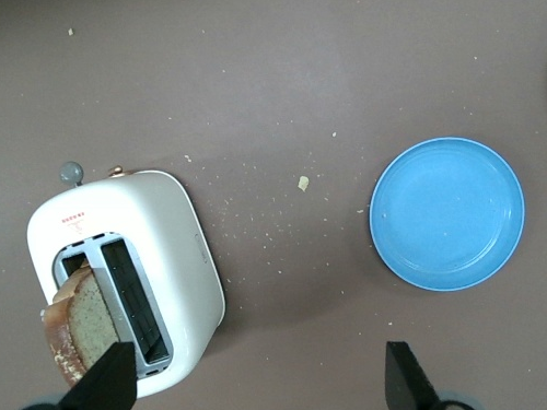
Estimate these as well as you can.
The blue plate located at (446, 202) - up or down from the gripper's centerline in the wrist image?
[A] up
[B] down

[A]

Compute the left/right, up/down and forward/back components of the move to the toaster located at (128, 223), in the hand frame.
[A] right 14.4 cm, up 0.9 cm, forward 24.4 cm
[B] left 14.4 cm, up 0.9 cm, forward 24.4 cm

[B]

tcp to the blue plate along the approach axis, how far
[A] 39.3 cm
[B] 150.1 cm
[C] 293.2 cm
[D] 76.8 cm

[A]

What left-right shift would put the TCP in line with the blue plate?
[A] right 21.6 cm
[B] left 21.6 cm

[A]

